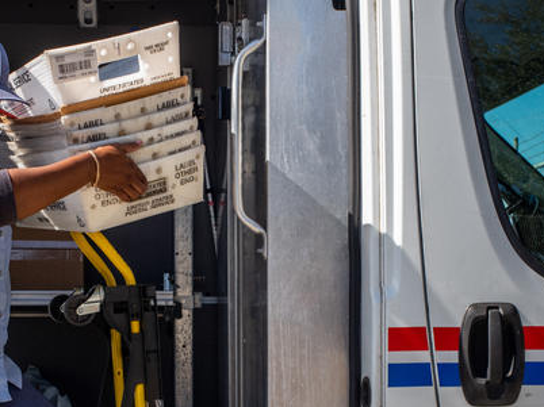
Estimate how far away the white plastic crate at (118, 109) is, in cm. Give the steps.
Edges: (63, 125), (191, 93)
True size: about 35.0 cm
Size in pixels = sqrt((191 - 63)^2 + (125 - 93)^2) = 132 px
Focal length: about 750 px
Distance = focal length * true size / size in pixels = 750 * 35.0 / 132 = 198.9 cm
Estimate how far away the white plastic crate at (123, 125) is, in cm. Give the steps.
Edges: (67, 141), (193, 111)
True size: about 34.2 cm
Size in pixels = sqrt((193 - 67)^2 + (141 - 111)^2) = 130 px
Distance = focal length * true size / size in pixels = 750 * 34.2 / 130 = 197.3 cm
